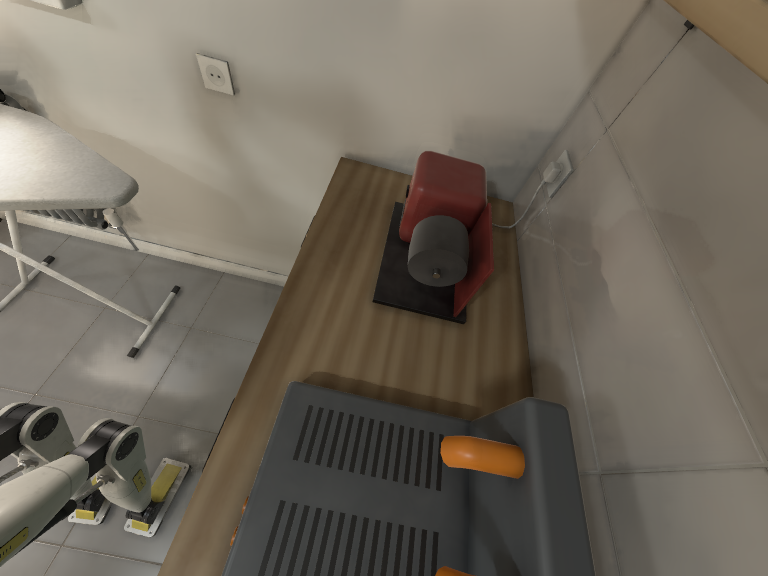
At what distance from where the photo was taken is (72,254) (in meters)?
1.561

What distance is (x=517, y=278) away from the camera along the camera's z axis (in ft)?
2.680

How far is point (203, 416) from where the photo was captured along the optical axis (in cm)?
127.8

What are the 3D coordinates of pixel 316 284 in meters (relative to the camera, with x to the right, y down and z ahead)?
(-0.154, -0.008, 0.696)

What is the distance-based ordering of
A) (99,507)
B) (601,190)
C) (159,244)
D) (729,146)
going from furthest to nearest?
1. (159,244)
2. (99,507)
3. (601,190)
4. (729,146)

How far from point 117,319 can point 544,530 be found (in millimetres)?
1804

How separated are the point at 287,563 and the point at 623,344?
564 millimetres

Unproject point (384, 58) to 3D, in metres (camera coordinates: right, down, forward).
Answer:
(0.001, -0.559, 0.742)

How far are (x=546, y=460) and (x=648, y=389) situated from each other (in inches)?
7.59

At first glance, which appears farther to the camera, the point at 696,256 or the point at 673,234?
the point at 673,234

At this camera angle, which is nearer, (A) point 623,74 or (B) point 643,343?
(B) point 643,343

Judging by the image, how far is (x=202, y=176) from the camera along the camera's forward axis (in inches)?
45.16

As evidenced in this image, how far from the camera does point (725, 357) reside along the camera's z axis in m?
0.334

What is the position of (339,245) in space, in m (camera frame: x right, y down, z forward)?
(-0.113, -0.107, 0.770)

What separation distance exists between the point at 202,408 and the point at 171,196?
89.9 centimetres

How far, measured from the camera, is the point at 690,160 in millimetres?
429

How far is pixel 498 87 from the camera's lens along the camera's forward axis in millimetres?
750

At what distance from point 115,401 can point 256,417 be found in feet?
3.817

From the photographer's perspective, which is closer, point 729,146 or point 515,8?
point 729,146

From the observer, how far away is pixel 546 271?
2.346 feet

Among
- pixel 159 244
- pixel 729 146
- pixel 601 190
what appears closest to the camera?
pixel 729 146

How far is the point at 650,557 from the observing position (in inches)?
14.08

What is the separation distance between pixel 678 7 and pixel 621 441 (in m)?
0.486
